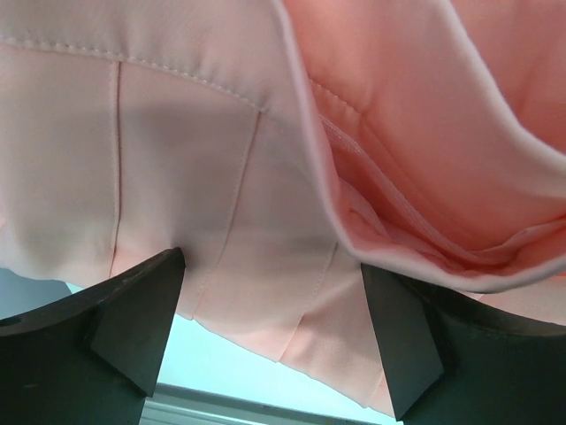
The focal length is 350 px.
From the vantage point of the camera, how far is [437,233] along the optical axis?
0.123 metres

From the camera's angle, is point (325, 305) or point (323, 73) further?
point (325, 305)

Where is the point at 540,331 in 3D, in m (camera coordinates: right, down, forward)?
(0.044, 0.021, 0.060)

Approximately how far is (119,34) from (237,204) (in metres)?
0.072

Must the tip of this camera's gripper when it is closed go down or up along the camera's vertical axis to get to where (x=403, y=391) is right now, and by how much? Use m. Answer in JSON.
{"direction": "down", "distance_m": 0.038}

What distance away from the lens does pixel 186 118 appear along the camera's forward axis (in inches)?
4.98

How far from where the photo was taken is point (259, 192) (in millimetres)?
136

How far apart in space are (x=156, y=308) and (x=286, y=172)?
0.221 feet

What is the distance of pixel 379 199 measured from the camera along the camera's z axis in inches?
4.91

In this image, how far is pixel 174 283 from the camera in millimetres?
139

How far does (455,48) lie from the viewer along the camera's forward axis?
10.0cm

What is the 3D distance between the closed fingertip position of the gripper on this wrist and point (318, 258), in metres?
0.019

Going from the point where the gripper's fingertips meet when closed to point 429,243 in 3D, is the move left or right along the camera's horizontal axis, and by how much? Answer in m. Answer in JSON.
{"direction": "right", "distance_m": 0.056}

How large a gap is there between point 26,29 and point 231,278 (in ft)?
0.397

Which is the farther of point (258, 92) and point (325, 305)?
point (325, 305)

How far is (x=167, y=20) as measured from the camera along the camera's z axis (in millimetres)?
115

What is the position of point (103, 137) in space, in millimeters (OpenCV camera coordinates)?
(-73, -29, 136)

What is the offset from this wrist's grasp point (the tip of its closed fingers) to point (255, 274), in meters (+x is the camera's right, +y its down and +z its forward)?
(-0.009, 0.011, 0.003)

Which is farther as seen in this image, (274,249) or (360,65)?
(274,249)

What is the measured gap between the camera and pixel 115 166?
141 mm

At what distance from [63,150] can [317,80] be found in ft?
0.352

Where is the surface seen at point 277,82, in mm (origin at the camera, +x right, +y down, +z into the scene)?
(-4, -42, 114)

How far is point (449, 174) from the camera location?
11.7cm

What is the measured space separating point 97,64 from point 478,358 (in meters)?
0.145

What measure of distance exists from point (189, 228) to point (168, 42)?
0.072 m
